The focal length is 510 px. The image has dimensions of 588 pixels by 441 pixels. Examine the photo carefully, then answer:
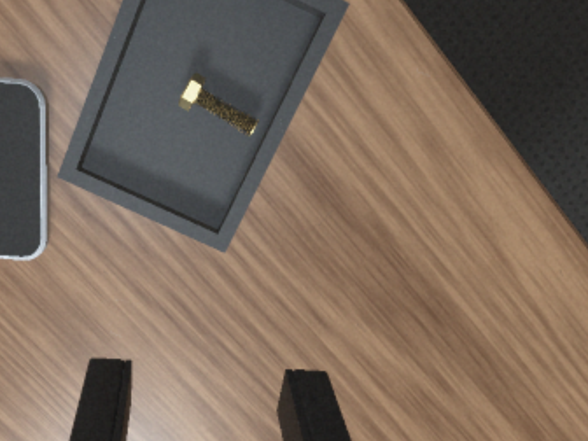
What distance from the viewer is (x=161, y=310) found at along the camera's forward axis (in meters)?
0.231

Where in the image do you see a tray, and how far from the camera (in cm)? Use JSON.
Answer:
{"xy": [217, 39], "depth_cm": 21.1}

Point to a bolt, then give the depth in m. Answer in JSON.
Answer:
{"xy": [216, 105], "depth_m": 0.207}

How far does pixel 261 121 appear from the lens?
22.0 cm

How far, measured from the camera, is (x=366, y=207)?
9.34 inches

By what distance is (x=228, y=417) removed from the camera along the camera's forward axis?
247 mm
